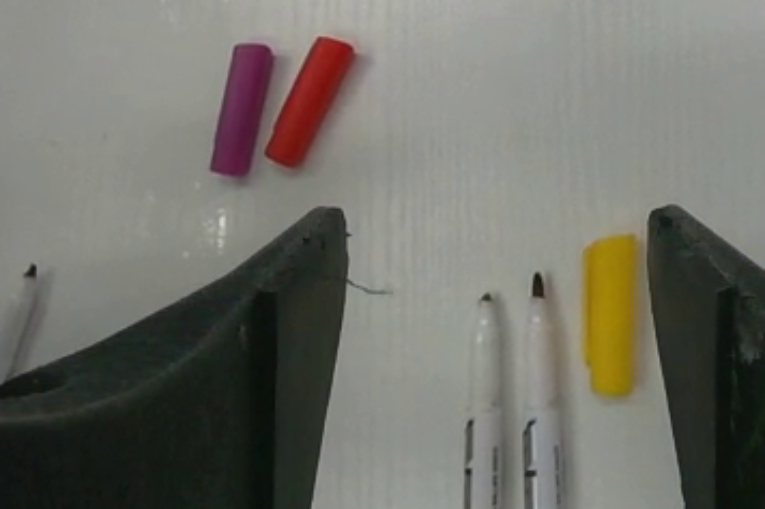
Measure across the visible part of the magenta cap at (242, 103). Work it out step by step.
Physical size: about 4.2 cm
Opposite edges: (228, 177), (255, 44)
Size in pixels = sqrt((255 - 228)^2 + (177 - 44)^2) = 136 px
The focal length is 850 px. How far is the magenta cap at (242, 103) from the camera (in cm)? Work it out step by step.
Depth = focal length * physical size / size in pixels = 850 * 4.2 / 136 = 26.2 cm
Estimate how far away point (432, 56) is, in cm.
25.1
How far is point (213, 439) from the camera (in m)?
0.08
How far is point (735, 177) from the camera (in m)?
0.22
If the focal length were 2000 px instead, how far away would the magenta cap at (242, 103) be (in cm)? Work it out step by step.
Depth = focal length * physical size / size in pixels = 2000 * 4.2 / 136 = 61.8 cm
